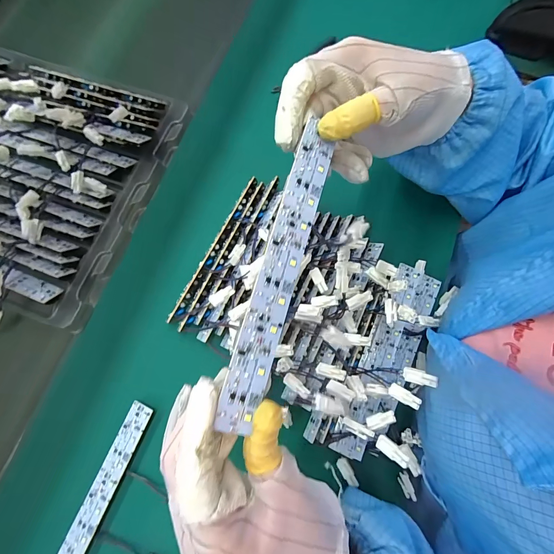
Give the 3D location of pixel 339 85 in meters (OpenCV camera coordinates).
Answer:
(0.041, -0.127, 0.211)

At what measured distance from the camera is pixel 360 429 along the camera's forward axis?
0.26 m

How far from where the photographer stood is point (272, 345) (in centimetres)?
17.7

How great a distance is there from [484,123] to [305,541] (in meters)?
0.31

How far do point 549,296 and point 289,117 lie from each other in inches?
7.61

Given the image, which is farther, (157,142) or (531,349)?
(157,142)

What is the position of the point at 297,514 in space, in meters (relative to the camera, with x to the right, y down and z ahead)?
(0.010, 0.123, 0.166)

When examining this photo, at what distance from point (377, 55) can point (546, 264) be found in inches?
6.89

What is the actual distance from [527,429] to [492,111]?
0.22 m

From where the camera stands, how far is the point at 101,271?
0.36 m

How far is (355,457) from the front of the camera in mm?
289

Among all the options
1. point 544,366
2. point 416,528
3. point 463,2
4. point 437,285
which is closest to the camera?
point 544,366

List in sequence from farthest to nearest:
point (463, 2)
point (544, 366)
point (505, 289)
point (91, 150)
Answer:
point (463, 2)
point (91, 150)
point (505, 289)
point (544, 366)

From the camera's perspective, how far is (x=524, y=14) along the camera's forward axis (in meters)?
0.42

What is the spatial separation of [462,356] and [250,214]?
0.26 m

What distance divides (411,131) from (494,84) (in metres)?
0.07

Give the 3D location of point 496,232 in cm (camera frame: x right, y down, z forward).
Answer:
(23.0, -4.7, 33.5)

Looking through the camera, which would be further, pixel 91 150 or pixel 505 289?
pixel 91 150

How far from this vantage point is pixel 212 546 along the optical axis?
0.14 m

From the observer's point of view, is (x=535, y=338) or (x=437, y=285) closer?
(x=535, y=338)

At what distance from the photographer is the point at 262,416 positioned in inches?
6.42

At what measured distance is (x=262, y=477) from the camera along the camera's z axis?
0.17m

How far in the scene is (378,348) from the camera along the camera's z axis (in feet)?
1.03
